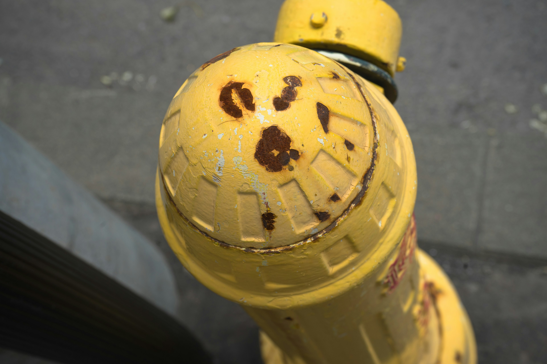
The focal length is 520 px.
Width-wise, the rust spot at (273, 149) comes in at 4.1 cm.
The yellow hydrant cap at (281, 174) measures 24.6 cm across.
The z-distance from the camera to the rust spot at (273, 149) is 45.4 cm.
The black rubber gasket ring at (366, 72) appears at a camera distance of 67.0 cm.
